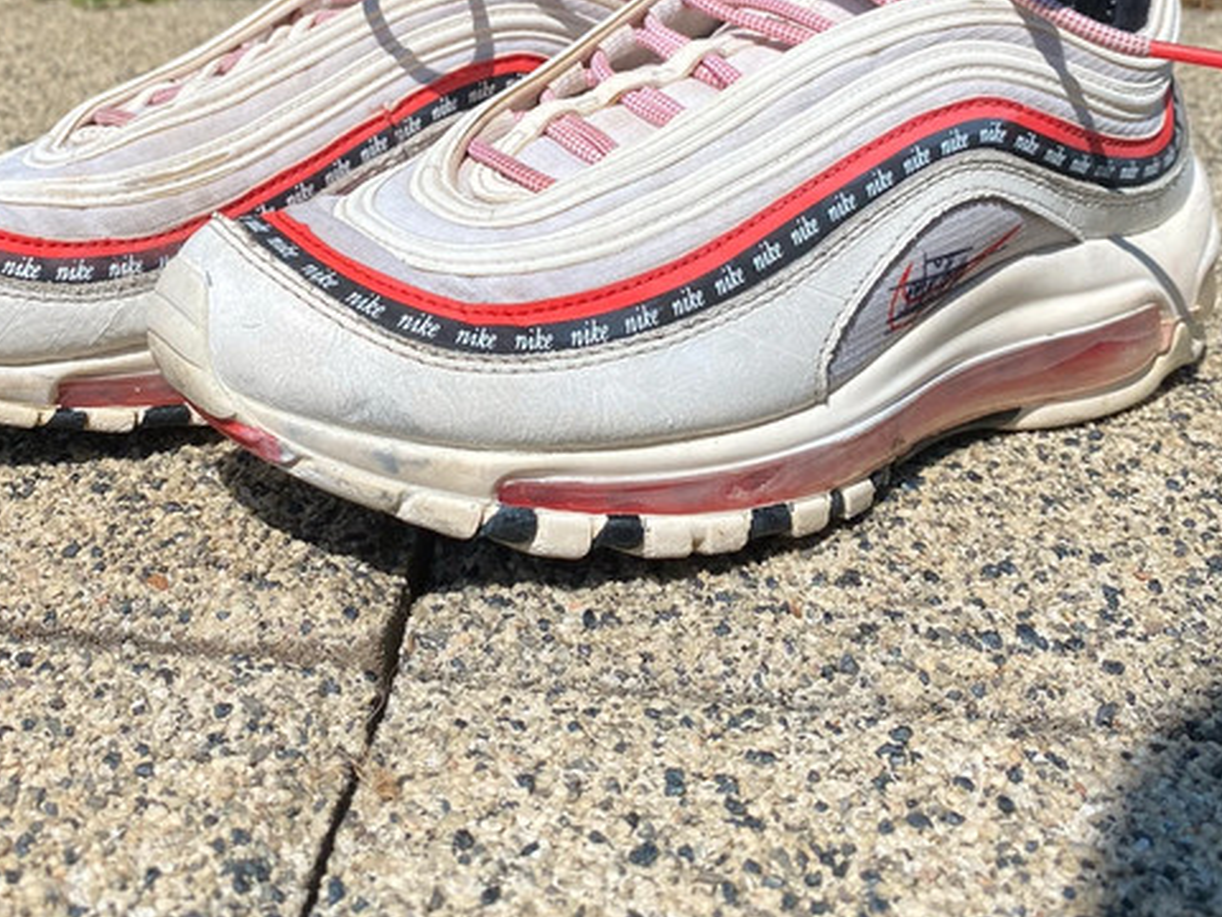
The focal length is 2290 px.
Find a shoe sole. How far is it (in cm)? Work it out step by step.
Pixel: (785, 457)
Opposite edges: (227, 434), (1197, 342)
Span in the image = sqrt((1197 - 227)**2 + (434 - 342)**2) = 974 px
Real span ~ 22.6 cm
Distance from the camera = focal length * real span / span in the image = 2290 * 22.6 / 974 = 53.1 cm
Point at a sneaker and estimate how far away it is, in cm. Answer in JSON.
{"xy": [166, 161], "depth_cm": 57.7}
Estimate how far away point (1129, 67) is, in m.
0.567
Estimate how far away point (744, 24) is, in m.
0.571
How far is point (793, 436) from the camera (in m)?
0.526
